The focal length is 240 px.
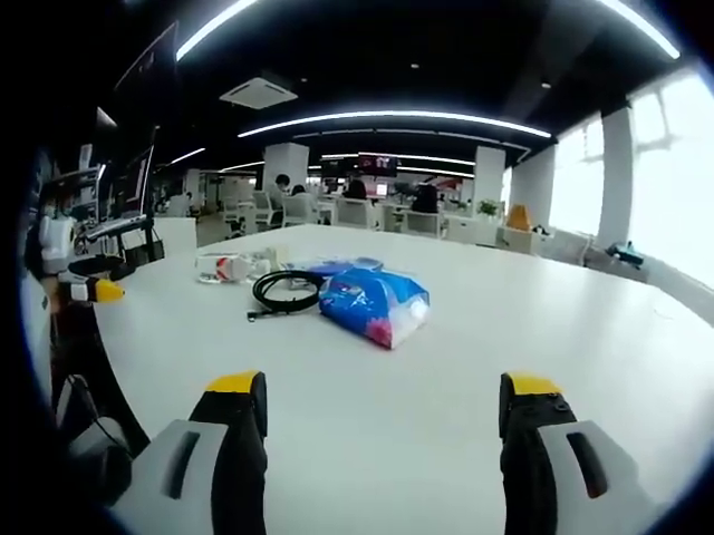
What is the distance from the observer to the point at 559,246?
7.231 feet

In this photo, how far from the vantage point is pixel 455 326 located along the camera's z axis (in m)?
0.35

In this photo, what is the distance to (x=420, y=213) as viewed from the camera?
10.701ft

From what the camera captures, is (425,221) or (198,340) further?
(425,221)

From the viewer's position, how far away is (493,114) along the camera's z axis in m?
3.34

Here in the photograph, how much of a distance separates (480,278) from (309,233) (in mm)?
778

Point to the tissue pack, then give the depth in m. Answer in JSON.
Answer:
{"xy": [374, 303], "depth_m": 0.306}

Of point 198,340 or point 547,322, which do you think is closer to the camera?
point 198,340

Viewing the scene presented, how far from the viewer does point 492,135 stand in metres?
4.21

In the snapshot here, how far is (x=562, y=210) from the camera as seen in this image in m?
2.91

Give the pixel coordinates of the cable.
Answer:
(287, 291)

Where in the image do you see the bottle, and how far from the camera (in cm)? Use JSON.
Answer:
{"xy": [231, 268], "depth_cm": 41.4}

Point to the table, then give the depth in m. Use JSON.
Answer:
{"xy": [447, 368], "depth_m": 0.255}

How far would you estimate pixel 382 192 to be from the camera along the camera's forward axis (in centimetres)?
505.9

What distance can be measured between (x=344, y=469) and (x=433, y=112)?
4.94 meters

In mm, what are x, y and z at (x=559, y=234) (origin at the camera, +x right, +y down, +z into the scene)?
(2216, -445, 2200)

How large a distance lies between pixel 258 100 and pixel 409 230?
3.68 m

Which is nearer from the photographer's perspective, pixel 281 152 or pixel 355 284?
pixel 355 284

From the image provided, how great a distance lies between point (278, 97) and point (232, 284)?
4427 millimetres

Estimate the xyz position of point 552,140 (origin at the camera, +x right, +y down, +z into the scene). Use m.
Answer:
(3.638, -2.688, 3.273)

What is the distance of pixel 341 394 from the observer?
211 mm
